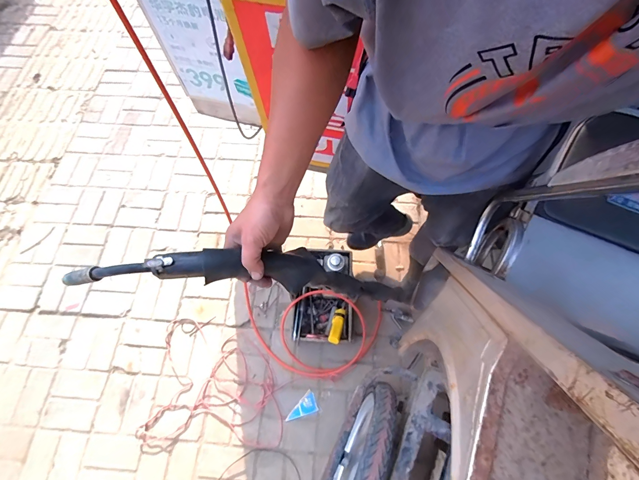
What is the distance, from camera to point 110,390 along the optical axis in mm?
1083

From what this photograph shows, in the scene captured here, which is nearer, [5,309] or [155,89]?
[5,309]

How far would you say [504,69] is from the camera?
0.733ft

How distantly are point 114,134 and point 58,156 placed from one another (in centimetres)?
26.6

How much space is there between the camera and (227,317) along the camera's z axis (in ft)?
3.844

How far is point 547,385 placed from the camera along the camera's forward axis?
28.8 cm

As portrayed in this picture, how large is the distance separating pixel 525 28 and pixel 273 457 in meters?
1.225

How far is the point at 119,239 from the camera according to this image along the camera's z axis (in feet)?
4.268

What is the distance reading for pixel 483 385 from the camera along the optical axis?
11.77 inches

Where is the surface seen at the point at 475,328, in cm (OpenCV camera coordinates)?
(19.0, 10.7, 36.4)

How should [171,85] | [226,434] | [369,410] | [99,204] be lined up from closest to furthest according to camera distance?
[369,410] < [226,434] < [99,204] < [171,85]

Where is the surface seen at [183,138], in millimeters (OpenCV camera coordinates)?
(-680, -506, 1500)

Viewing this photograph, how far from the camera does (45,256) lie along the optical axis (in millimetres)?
1249

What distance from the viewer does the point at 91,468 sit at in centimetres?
99.2

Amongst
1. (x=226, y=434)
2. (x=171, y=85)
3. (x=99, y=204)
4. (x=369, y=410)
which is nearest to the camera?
(x=369, y=410)

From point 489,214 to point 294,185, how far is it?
443mm

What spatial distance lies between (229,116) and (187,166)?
46.7 centimetres

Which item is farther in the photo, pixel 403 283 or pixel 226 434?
pixel 403 283

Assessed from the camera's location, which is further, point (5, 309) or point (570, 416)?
point (5, 309)

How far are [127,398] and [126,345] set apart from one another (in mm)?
183

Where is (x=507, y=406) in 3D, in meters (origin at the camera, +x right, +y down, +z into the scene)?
(0.178, 0.157, 0.284)

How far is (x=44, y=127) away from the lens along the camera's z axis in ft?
4.832

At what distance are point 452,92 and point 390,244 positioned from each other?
3.374 ft
